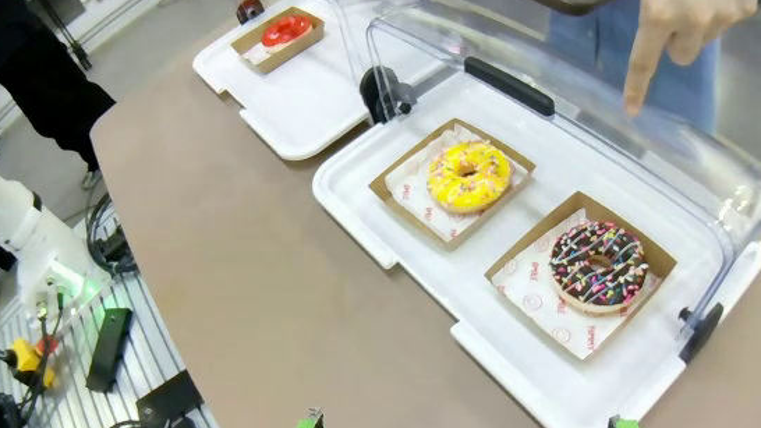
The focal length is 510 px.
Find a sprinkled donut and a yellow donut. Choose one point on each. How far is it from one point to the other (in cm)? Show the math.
Sprinkled donut: at (597, 262), depth ~ 46.9 cm
Yellow donut: at (470, 176), depth ~ 53.9 cm
Difference across the image ~ 15.3 cm
Depth difference = 53.9 - 46.9 = 7.0 cm
Total distance = sqrt(difference across the image**2 + depth difference**2) = sqrt(15.3**2 + 7.0**2) = 16.8 cm
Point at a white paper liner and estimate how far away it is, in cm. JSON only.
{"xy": [526, 279], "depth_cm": 49.9}
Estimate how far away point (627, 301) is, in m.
0.444
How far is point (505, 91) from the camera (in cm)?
37.7
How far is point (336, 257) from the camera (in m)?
0.562
